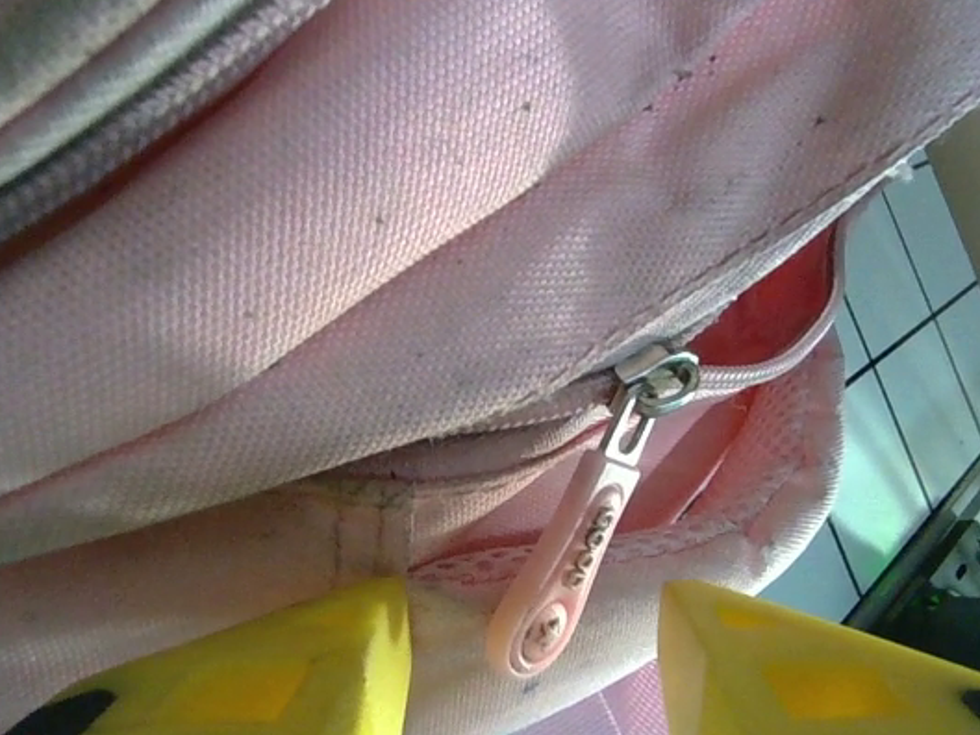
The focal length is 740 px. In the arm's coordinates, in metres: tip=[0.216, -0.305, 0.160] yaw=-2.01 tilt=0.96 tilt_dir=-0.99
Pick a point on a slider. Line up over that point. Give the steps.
Slider: at (658, 384)
Where the gripper would land: (531, 613)
Gap right in the picture: about 0.006 m
Gap up in the picture: about 0.027 m
Picture right, in the arm's axes = (cos(yaw), sin(yaw)) = (cos(-2.01), sin(-2.01)) = (-0.425, -0.905)
Picture up, in the arm's axes = (-sin(yaw), cos(yaw)) = (0.905, -0.425)
Move = gap right * picture right + gap up * picture up = 0.006 * (-0.425, -0.905) + 0.027 * (0.905, -0.425) = (0.022, -0.017) m
New position = tip + move = (0.216, -0.305) + (0.022, -0.017) = (0.238, -0.322) m
Length of the move = sqrt(0.022^2 + (-0.017)^2) = 0.028 m
Lined up before moving (within 0.02 m)? 0.028 >= 0.02, so no
